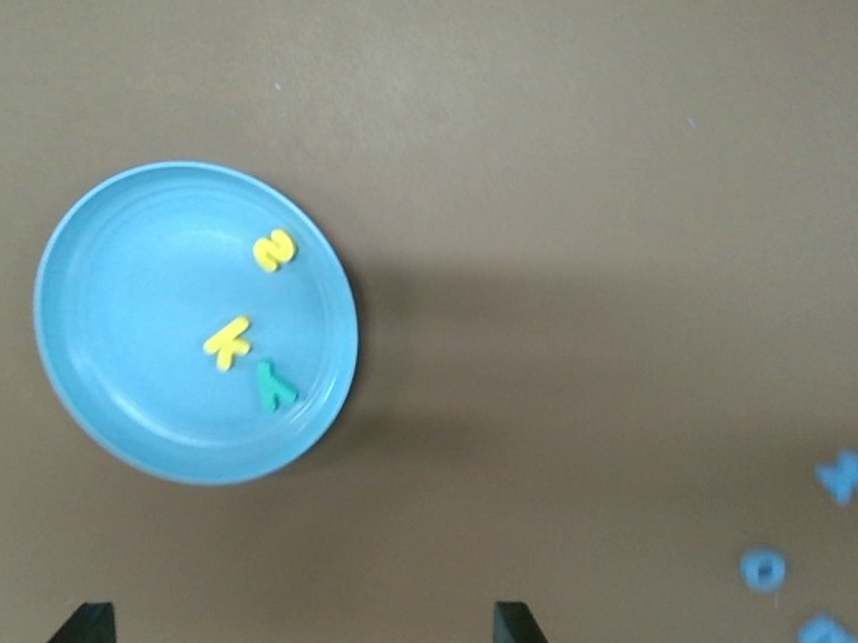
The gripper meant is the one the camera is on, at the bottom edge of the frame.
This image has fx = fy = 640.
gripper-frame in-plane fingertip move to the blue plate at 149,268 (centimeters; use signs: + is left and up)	(+11.1, +10.6)
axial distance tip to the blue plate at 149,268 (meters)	0.236
